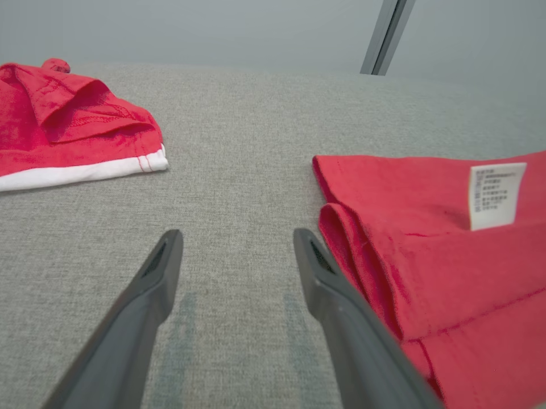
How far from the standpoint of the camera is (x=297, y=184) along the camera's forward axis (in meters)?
0.185

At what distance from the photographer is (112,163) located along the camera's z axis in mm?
168

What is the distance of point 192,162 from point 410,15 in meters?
0.649

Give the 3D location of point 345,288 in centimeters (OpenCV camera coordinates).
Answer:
(2.0, 2.3, 7.6)

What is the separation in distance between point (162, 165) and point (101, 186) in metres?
0.040

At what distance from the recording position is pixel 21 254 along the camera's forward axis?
126mm

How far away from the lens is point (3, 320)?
0.348 feet

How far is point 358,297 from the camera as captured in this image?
0.074 meters

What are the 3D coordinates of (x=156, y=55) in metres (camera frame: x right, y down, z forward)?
(-0.250, -0.322, 0.583)

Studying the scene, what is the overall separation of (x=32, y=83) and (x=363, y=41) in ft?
2.092

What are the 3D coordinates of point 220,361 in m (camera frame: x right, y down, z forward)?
(-0.022, 0.066, 0.110)

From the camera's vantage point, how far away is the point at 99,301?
118mm

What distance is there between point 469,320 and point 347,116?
0.620ft

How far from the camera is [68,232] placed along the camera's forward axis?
0.453ft

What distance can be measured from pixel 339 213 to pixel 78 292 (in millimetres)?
137

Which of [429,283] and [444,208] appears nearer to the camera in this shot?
[429,283]

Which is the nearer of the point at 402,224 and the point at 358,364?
the point at 358,364

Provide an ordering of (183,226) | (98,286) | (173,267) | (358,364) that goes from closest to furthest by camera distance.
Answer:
1. (358,364)
2. (173,267)
3. (98,286)
4. (183,226)

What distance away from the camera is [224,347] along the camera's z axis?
0.373 feet

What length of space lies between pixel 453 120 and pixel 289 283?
251 millimetres

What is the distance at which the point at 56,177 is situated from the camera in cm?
15.6

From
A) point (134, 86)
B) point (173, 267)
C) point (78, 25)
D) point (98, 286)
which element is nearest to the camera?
point (173, 267)
